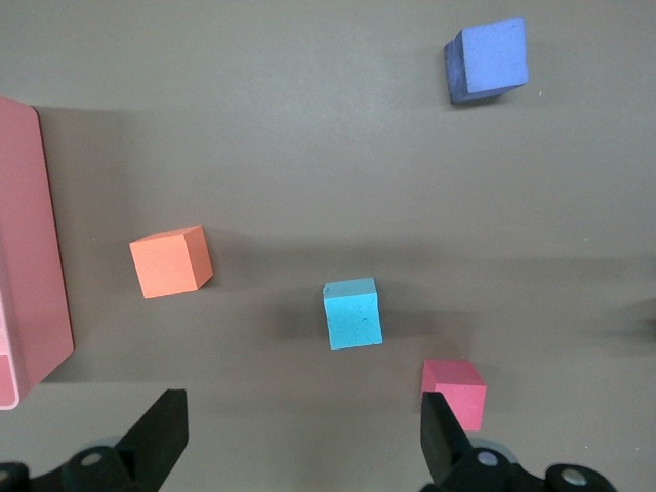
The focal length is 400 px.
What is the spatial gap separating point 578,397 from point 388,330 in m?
0.268

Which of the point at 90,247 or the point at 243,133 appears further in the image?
the point at 90,247

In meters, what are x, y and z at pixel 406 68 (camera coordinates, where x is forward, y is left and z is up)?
(0.430, -0.082, 0.198)

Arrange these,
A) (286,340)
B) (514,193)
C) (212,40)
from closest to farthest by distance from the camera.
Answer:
(212,40)
(514,193)
(286,340)

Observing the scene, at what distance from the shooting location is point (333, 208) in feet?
1.521

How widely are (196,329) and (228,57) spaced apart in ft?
1.054

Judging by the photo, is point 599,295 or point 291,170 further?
point 599,295

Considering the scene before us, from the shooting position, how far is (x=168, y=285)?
0.421 m

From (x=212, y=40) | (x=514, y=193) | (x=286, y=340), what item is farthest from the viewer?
(x=286, y=340)

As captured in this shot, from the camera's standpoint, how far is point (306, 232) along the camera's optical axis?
1.542 feet

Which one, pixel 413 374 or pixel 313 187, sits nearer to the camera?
pixel 313 187

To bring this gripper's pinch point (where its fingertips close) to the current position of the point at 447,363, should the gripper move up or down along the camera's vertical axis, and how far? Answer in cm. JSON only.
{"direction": "down", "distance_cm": 7.9}

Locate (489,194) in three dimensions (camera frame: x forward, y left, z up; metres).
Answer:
(0.459, -0.183, 0.065)

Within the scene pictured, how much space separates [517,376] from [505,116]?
1.059ft

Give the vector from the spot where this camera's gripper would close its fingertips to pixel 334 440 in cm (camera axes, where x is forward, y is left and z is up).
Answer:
(36.7, -1.5, -19.3)

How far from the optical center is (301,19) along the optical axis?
42.1cm

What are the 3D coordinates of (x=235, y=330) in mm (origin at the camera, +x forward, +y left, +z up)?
(498, 120, -100)

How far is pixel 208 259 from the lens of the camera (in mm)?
471

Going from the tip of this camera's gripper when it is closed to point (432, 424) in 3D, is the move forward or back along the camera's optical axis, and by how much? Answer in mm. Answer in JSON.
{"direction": "back", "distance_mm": 31}

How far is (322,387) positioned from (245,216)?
0.240 m

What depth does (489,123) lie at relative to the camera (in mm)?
442

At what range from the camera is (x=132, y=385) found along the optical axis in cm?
51.5

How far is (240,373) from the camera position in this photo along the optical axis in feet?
1.675

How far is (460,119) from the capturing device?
0.441 metres

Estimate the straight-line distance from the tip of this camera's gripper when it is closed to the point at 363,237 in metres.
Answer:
0.320

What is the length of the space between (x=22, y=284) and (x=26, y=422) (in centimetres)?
24.5

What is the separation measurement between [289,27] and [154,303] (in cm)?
35.9
